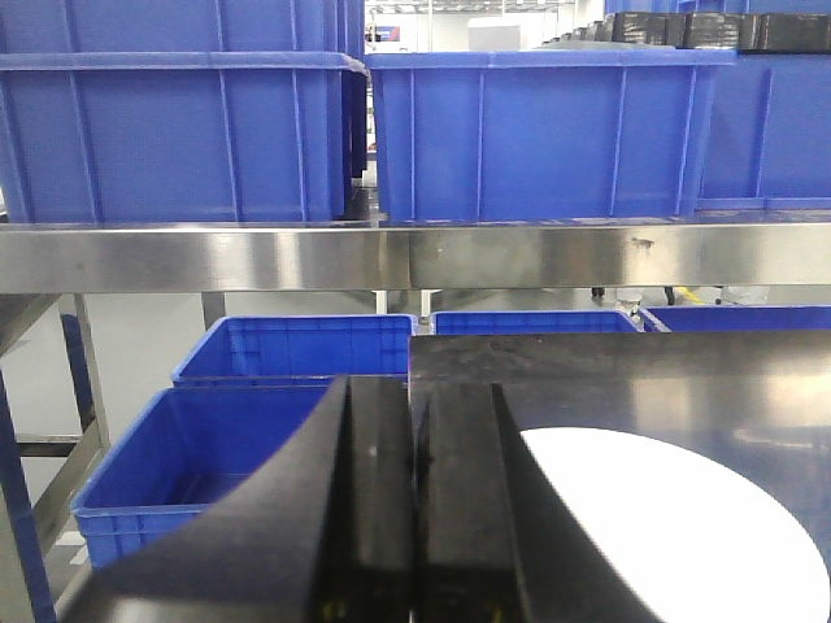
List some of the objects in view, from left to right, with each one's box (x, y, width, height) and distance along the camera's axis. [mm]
blue plastic bin: [0, 52, 362, 171]; 611 mm
metal shelf: [0, 212, 831, 81]; 591 mm
blue plastic bin: [71, 387, 255, 181]; 1136 mm
blue plastic bin: [173, 314, 244, 73]; 1464 mm
blue plastic bin: [367, 49, 368, 173]; 644 mm
white round plate: [522, 428, 309, 195]; 333 mm
black plastic container: [605, 12, 81, 35]; 757 mm
black plastic container: [683, 12, 61, 37]; 737 mm
blue plastic bin: [699, 55, 132, 154]; 736 mm
black plastic container: [754, 13, 77, 40]; 704 mm

